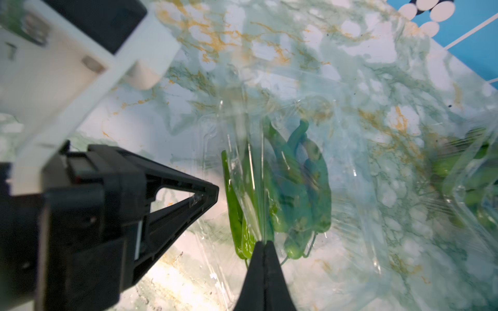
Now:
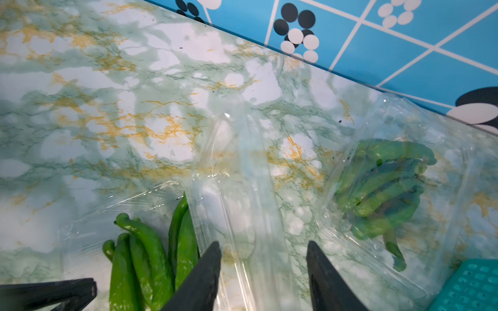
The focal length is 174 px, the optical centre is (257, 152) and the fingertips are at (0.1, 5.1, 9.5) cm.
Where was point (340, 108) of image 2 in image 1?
[453, 93]
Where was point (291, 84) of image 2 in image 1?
[408, 52]
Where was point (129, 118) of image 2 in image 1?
[235, 36]
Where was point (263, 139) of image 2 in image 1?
[371, 100]
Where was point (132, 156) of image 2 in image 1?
[234, 77]
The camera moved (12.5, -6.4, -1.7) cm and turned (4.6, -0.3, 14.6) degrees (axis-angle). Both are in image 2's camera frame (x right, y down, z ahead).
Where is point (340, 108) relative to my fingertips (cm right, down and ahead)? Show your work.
Same point in image 1: (453, 93)
Lens distortion: small
With the camera's turn undone = (453, 93) rotated by (-4.6, 0.3, -14.6) degrees = (429, 62)
Parallax in x = 429 - 340 = 89 px
Pixels from centre = 429 - 257 = 172 px
Depth = (focal length * move right - pixels from centre * move ahead) / parallax = (174 * 12.5 - 172 * (-1.7)) / 89 = (2175 - (-292.4)) / 89 = 2467.4 / 89 = 27.7 cm
Right of the camera ≈ 13.3 cm
Down from the camera ≈ -6.5 cm
Offset = (right, down, depth) - fingertips = (13.3, -6.5, 27.7) - (0.1, 5.1, 9.5) = (13.2, -11.6, 18.2) cm
Is that point where the fingertips would close? no
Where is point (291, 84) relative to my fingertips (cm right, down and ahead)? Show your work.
Same point in image 1: (408, 52)
Lens distortion: small
With the camera's turn undone = (408, 52) rotated by (-4.6, 0.3, -14.6) degrees = (375, 37)
Parallax in x = 375 - 291 = 84 px
Pixels from centre = 375 - 257 = 118 px
Depth = (focal length * move right - pixels from centre * move ahead) / parallax = (174 * 12.5 - 118 * (-1.7)) / 84 = (2175 - (-200.6)) / 84 = 2375.6 / 84 = 28.3 cm
Right of the camera ≈ 5.5 cm
Down from the camera ≈ -10.3 cm
Offset = (right, down, depth) - fingertips = (5.5, -10.3, 28.3) - (0.1, 5.1, 9.5) = (5.4, -15.4, 18.8) cm
Is that point where the fingertips would close? no
